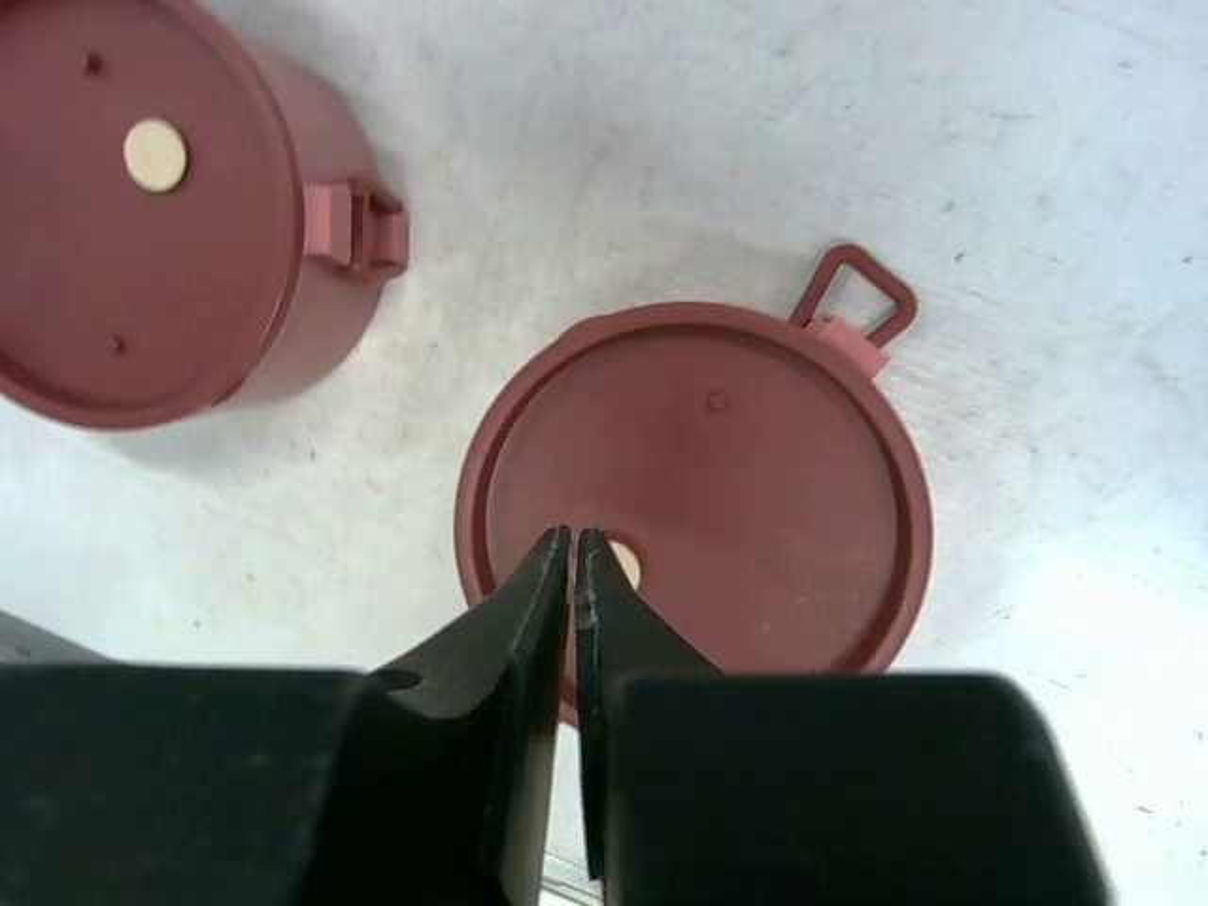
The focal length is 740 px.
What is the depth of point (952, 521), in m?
0.281
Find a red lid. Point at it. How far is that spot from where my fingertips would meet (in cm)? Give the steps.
Where the fingertips would meet: pixel (573, 546), depth ≈ 14.9 cm
Red lid: pixel (720, 435), depth ≈ 22.6 cm
Ahead = object depth − fingertip depth = 22.6 − 14.9 = 7.7 cm
Right of the fingertips ≈ 4.1 cm
Down from the fingertips ≈ -2.5 cm
Straight-line distance = √(ahead² + right² + down²) = √(7.7² + 4.1² + (-2.5)²) = 9.1 cm
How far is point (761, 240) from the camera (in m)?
0.271
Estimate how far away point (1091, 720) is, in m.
0.288
